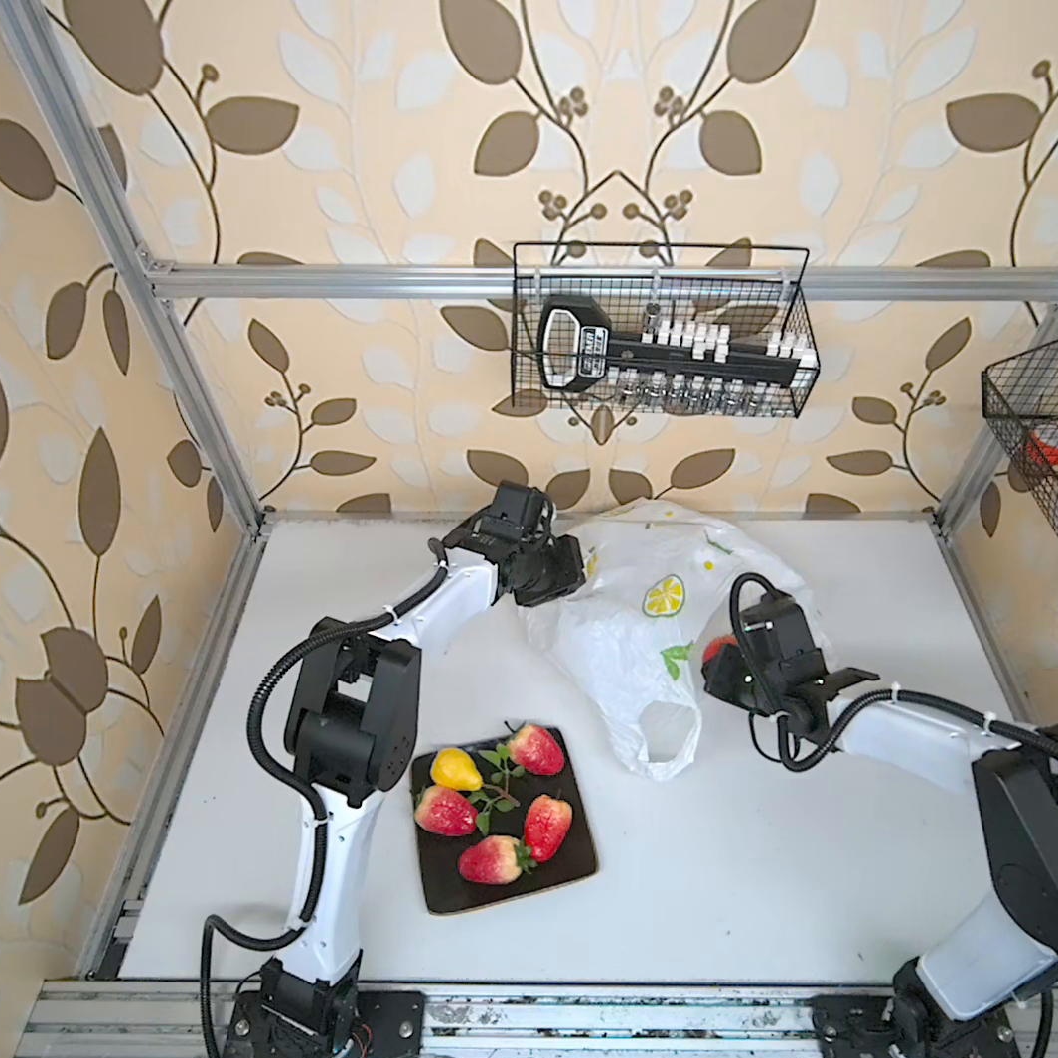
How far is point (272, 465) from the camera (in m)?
1.202
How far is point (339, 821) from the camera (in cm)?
60.5
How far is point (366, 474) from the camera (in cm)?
119.7
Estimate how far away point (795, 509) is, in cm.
125.6
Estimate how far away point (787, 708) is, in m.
0.702
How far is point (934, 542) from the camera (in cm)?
119.9
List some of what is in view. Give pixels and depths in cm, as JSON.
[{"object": "back wire basket", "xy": [606, 344], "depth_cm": 85.2}]
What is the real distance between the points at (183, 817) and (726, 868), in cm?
67.6
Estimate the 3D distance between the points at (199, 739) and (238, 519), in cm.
42.2
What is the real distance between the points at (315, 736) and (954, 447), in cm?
106.0
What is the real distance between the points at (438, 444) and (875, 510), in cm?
74.5
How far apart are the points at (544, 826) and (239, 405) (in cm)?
77.1
